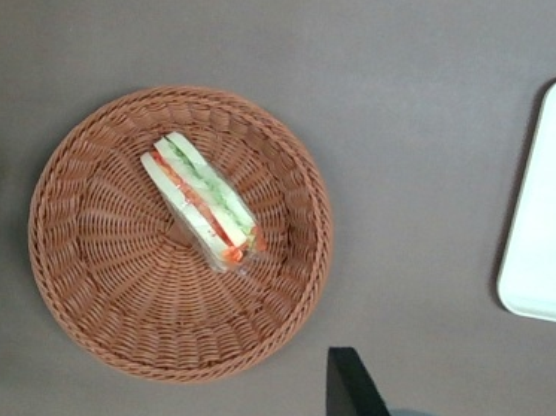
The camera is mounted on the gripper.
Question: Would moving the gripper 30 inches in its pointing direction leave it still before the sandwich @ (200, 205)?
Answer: no

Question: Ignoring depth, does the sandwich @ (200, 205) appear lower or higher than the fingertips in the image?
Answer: higher

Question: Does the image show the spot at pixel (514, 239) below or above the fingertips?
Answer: above

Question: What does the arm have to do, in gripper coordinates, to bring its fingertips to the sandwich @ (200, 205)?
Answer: left: 0.8 inches, down: 1.7 inches, forward: 13.6 inches

